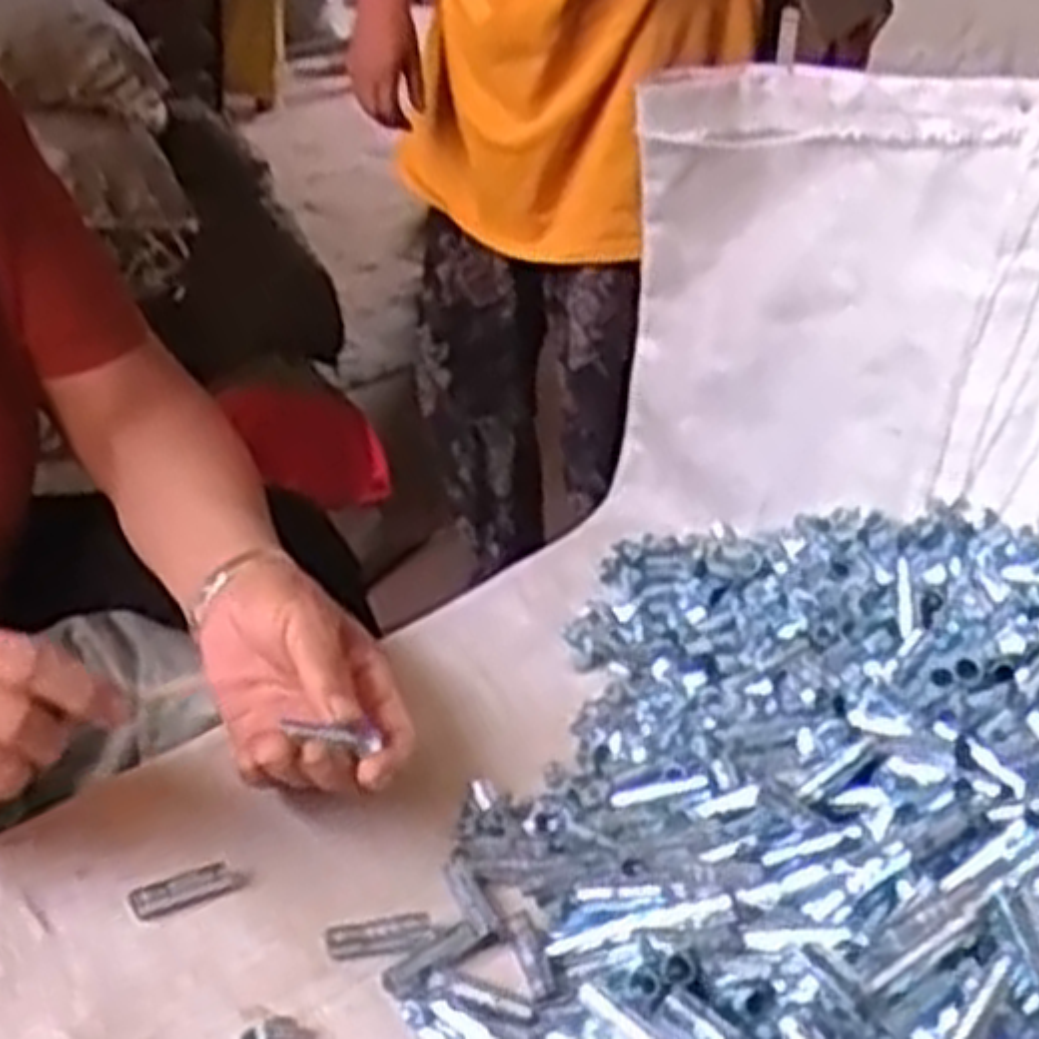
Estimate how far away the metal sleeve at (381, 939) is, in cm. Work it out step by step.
Edges: (325, 945), (439, 927)
Actual span ≈ 4.5 cm
Span in the image = √((439 - 325)² + (945 - 927)²) = 115 px
Focal length ≈ 1580 px
Depth = focal length · actual span / span in the image = 1580 · 4.5 / 115 = 61.8 cm
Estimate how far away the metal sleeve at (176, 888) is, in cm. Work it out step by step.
Edges: (130, 909), (238, 870)
Actual span ≈ 4.6 cm
Span in the image = √((238 - 130)² + (909 - 870)²) = 115 px
Depth = focal length · actual span / span in the image = 1580 · 4.6 / 115 = 63.2 cm
